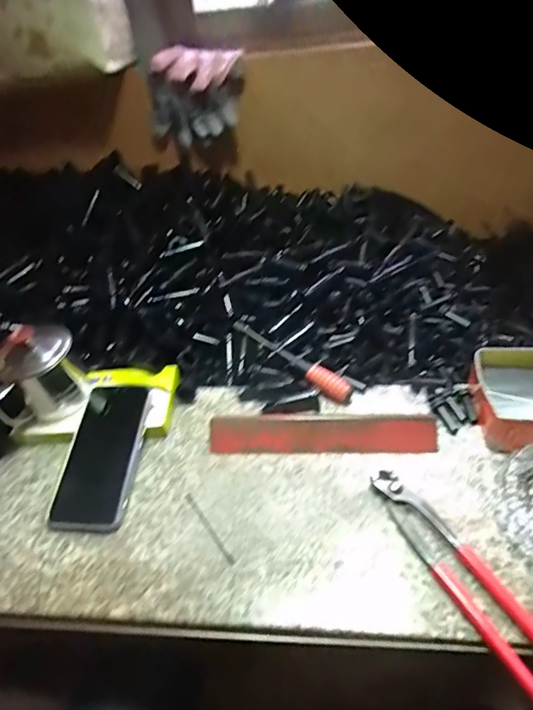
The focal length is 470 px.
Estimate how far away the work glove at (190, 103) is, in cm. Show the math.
Opposite edges: (184, 45), (185, 150)
True size ≈ 14.4 cm
Size in pixels = √((185 − 184)² + (150 − 45)²) = 105 px
Depth = focal length × true size / size in pixels = 470 × 14.4 / 105 = 64.5 cm
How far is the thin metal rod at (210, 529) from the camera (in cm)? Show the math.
Opposite edges: (186, 494), (233, 564)
True size ≈ 7.9 cm
Size in pixels = √((233 − 186)² + (564 − 494)²) = 84 px
Depth = focal length × true size / size in pixels = 470 × 7.9 / 84 = 44.2 cm
